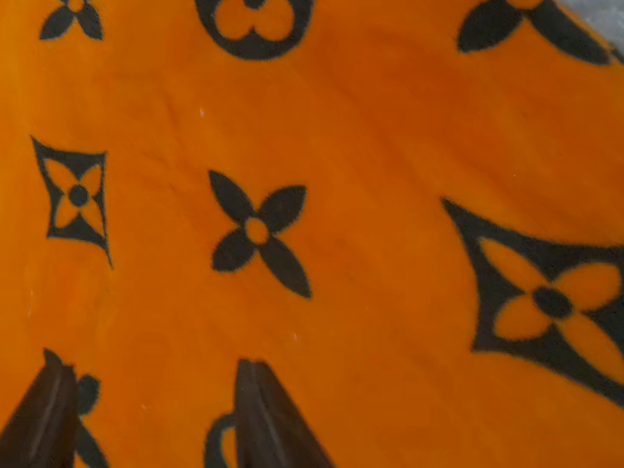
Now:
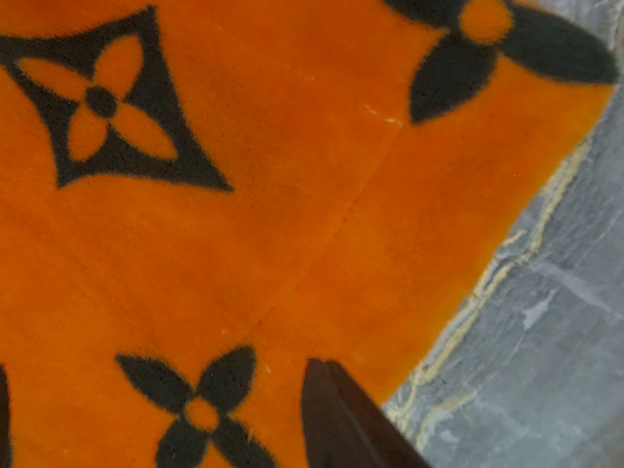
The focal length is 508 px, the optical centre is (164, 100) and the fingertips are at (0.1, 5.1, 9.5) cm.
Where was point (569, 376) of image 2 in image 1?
out of view
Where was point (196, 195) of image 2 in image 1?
out of view
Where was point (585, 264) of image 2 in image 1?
out of view
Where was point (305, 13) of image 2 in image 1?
out of view
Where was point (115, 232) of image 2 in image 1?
[520, 413]
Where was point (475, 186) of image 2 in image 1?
out of view
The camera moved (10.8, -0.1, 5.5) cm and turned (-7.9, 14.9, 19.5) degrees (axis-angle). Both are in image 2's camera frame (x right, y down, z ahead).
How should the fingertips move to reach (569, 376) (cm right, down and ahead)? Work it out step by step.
Same point in image 1: out of view, so can't triangulate
Depth by eye ≈ 13.3 cm
Right of the camera ≈ 10.7 cm
Down from the camera ≈ 6.8 cm
From the fingertips = (right, down, depth) - fingertips = (10.7, 6.8, 13.3) - (0.1, 5.1, 9.5) = (10.6, 1.7, 3.8) cm
Is that point where the fingertips would close? no
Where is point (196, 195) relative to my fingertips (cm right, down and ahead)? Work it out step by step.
Same point in image 1: out of view, so can't triangulate
Depth by eye ≈ 14.6 cm
Right of the camera ≈ 0.9 cm
Down from the camera ≈ 2.5 cm
From the fingertips = (right, down, depth) - fingertips = (0.9, 2.5, 14.6) - (0.1, 5.1, 9.5) = (0.8, -2.6, 5.1) cm
Is that point where the fingertips would close? no
